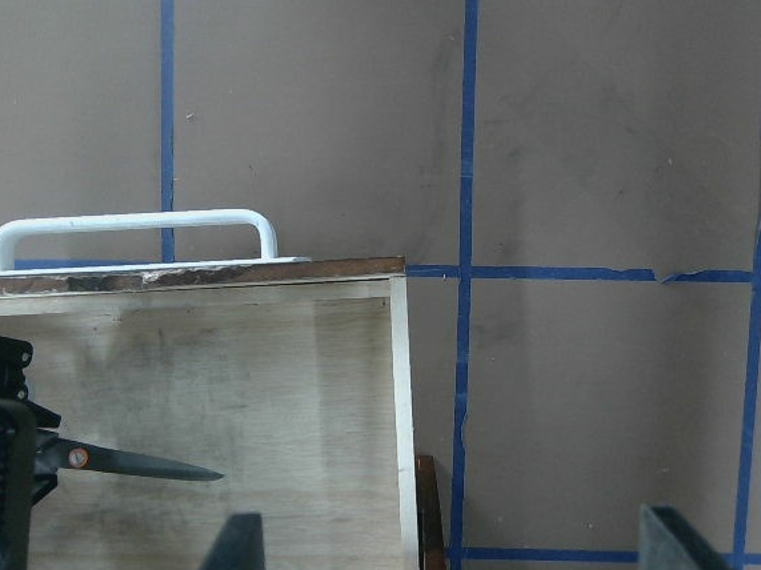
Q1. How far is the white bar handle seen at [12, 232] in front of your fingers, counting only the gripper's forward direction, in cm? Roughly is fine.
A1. 20cm

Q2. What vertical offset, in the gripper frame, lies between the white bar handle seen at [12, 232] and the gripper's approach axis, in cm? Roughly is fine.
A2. Up by 7cm

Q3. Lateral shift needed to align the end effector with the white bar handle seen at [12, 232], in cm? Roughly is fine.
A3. Left by 24cm

